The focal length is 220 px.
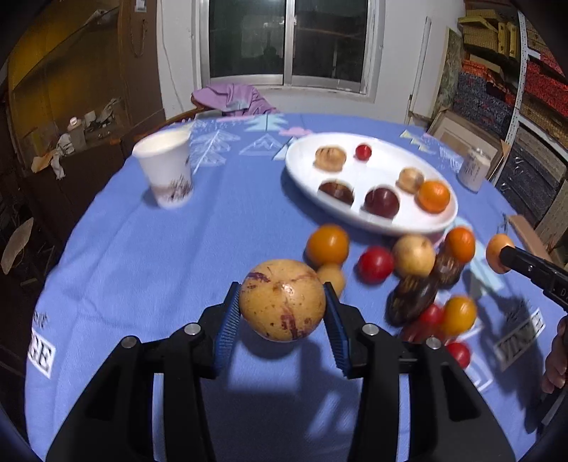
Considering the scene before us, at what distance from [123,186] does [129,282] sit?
0.660 feet

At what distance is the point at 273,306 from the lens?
9.3 centimetres

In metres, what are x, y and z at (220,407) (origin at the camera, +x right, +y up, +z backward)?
(-0.040, -0.116, -0.108)

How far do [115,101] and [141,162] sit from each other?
1.137 metres

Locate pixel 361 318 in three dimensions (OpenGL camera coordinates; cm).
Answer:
(3.5, -3.6, -8.4)

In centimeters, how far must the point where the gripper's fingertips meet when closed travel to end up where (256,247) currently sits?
8.6

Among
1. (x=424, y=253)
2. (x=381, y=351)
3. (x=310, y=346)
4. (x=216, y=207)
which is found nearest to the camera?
(x=381, y=351)

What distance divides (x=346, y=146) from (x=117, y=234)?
381mm

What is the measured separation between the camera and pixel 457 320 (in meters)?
0.128

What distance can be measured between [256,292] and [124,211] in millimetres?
250

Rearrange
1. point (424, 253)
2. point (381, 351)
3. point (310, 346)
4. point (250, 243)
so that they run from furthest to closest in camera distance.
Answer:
point (250, 243) → point (424, 253) → point (310, 346) → point (381, 351)

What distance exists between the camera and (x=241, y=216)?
0.241 meters

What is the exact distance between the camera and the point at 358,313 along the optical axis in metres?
0.087

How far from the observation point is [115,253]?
0.620 feet

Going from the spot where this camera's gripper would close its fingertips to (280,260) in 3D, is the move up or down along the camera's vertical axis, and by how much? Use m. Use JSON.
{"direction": "up", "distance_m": 0.021}

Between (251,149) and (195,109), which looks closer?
(251,149)

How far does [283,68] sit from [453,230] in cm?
142.5

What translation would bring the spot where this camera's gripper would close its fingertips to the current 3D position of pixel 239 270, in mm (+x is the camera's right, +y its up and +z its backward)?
(-36, 2, -60)

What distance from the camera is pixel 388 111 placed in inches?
48.13

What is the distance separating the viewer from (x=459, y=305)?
0.132 meters

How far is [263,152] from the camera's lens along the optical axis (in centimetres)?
36.4

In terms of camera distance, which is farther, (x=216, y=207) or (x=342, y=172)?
(x=342, y=172)

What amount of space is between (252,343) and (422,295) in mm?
133

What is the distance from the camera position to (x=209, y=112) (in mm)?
998

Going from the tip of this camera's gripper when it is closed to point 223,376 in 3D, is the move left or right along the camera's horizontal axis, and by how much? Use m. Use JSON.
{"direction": "left", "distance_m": 0.039}

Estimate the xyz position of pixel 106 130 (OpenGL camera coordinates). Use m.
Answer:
(-0.934, 0.555, -0.790)

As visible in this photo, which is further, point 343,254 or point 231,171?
point 231,171
